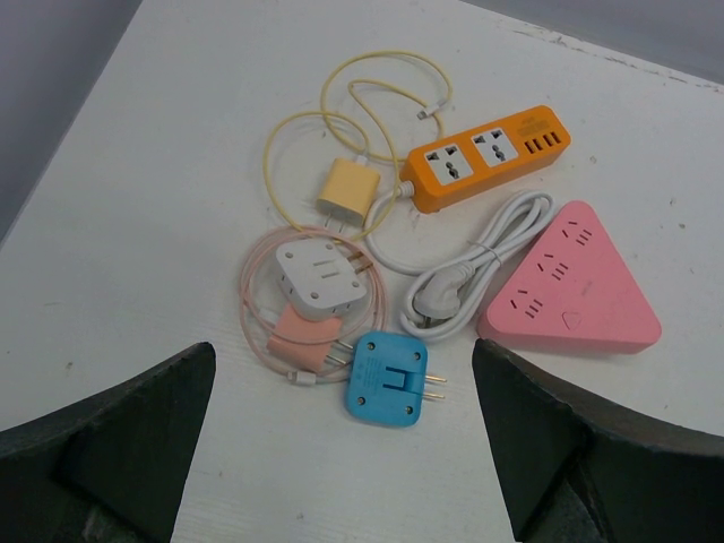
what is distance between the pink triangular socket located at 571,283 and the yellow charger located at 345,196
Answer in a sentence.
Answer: distance from the pink triangular socket located at 571,283 to the yellow charger located at 345,196 is roughly 19.1 centimeters
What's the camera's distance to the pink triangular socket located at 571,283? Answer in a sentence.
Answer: Seen from the camera, the pink triangular socket located at 571,283 lies at a depth of 34.5 centimeters.
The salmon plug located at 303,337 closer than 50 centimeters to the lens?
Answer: yes
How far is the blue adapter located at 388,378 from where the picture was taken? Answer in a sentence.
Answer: The blue adapter located at 388,378 sits 31.9 centimeters from the camera.
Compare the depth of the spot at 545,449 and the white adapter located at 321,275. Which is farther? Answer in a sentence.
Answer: Looking at the spot at 545,449 and the white adapter located at 321,275, the one further back is the white adapter located at 321,275.
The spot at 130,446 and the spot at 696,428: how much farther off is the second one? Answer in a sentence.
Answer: The offset in depth of the spot at 696,428 relative to the spot at 130,446 is 26.9 centimeters.
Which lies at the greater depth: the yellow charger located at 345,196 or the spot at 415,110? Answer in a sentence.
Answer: Between the spot at 415,110 and the yellow charger located at 345,196, the one that lies farther from the camera is the spot at 415,110.
